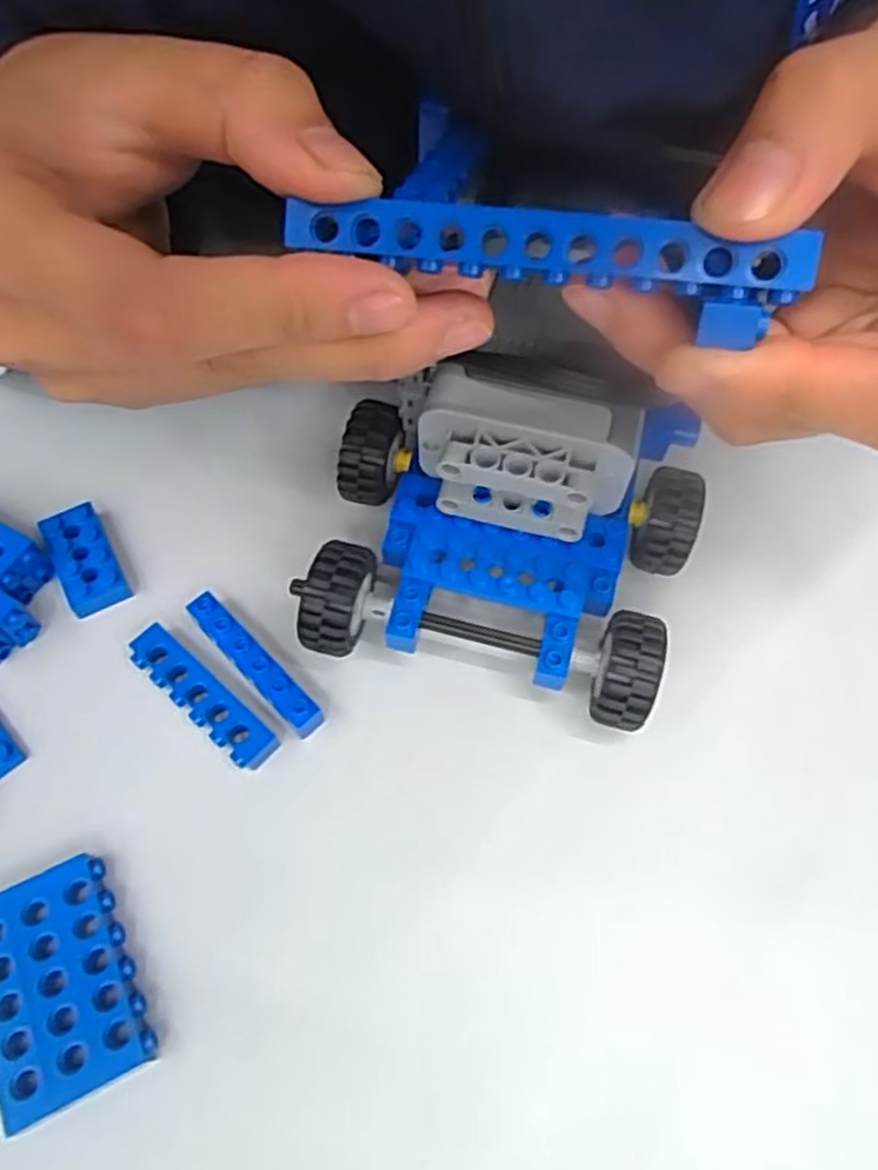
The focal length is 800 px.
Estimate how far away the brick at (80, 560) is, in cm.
22.8
